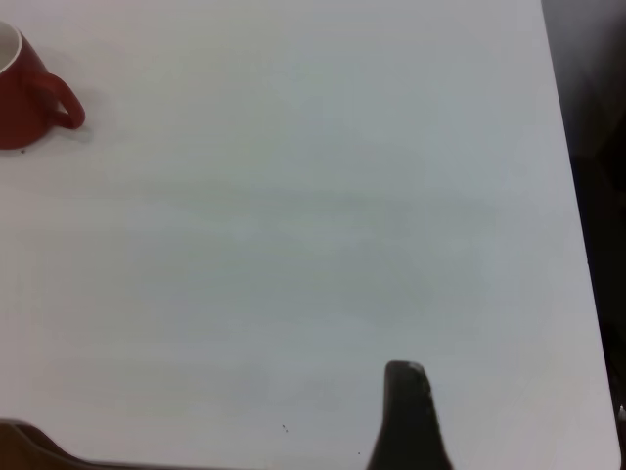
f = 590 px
(1) How far into the scene is pixel (588, 64), counting from the camera?
Options: 1.02 meters | 1.82 meters | 5.81 meters | 3.25 meters
Solution: 1.02 meters
(2) Judging by depth only, is pixel (169, 441) nearer to the viewer than pixel (574, 218)?
Options: Yes | No
Solution: Yes
(3) Give the depth of pixel (245, 248) relative to the camera.
Options: 0.53 meters | 0.88 meters
Solution: 0.53 meters
